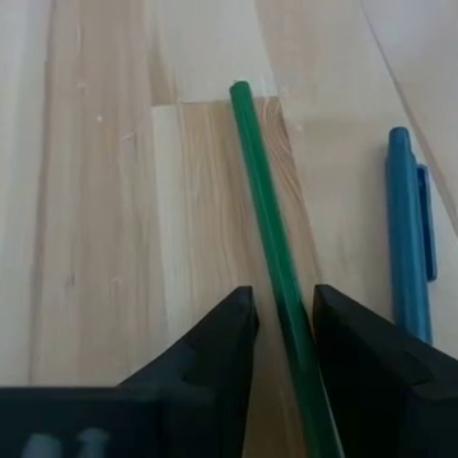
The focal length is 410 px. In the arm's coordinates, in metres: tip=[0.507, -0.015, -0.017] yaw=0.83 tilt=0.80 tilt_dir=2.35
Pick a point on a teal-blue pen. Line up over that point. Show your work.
Teal-blue pen: pixel (412, 265)
Where the gripper would land: (278, 305)
Gap right in the picture ≈ 0.028 m
Gap up in the picture ≈ 0.003 m
Picture right, in the arm's axes = (cos(yaw), sin(yaw)) = (cos(0.83), sin(0.83)) = (0.675, 0.738)
Picture up, in the arm's axes = (-sin(yaw), cos(yaw)) = (-0.738, 0.675)
Move = gap right × picture right + gap up × picture up = 0.028 × (0.675, 0.738) + 0.003 × (-0.738, 0.675) = (0.017, 0.023) m
New position = tip + move = (0.507, -0.015) + (0.017, 0.023) = (0.524, 0.008) m
Distance to move = √(0.017² + 0.023²) = 0.029 m
Lined up before the move (within 0.02 m)? 0.029 ≥ 0.02, so no
